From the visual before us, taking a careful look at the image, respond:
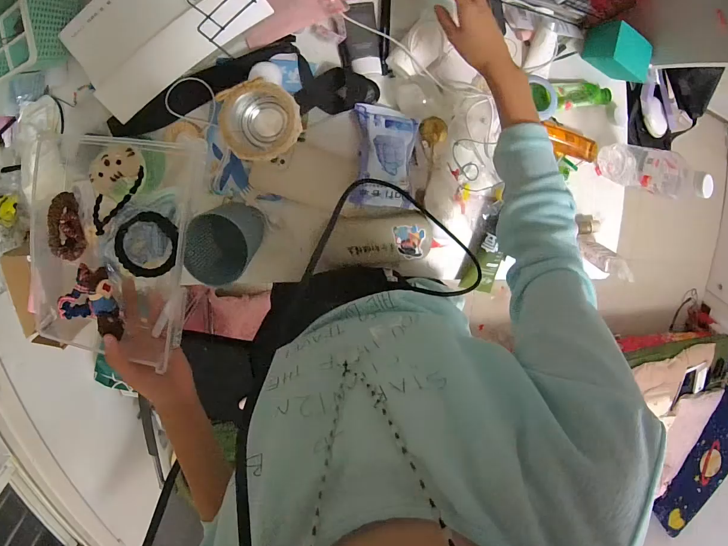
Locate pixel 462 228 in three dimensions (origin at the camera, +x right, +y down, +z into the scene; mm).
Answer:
(147, -66, 531)

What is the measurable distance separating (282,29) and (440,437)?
0.503m

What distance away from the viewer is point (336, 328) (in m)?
0.398

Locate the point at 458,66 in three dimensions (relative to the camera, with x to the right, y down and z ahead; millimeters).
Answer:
(143, -292, 451)

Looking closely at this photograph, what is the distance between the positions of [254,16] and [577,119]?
0.492 m

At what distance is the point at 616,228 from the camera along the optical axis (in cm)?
53.5

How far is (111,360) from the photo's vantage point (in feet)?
0.900

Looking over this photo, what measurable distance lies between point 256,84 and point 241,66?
0.128 m

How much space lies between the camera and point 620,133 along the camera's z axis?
0.471 m

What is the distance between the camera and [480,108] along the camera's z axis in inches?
18.58

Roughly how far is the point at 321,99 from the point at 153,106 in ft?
0.811

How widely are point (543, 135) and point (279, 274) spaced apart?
0.409 metres

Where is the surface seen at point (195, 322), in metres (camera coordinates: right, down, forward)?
(-0.618, 0.180, 1.240)

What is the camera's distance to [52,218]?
245 mm

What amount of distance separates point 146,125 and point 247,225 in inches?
8.85

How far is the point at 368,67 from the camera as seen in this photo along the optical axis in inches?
17.15

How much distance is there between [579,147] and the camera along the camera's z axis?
483 mm

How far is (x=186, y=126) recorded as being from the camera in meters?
0.458
